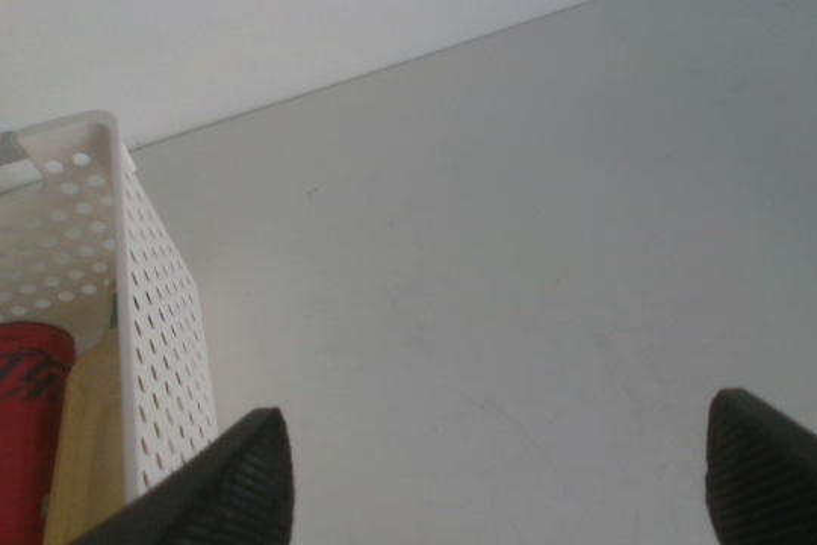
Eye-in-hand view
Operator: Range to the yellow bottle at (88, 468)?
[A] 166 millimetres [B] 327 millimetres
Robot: [B]
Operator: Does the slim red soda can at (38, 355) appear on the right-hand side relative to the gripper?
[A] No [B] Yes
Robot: [A]
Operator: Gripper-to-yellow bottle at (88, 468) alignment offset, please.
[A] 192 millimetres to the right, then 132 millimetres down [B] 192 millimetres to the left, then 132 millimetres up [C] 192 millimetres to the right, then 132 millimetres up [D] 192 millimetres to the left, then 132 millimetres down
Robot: [D]
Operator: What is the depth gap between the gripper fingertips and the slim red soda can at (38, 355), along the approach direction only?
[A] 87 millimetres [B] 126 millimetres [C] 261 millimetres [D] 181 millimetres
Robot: [C]
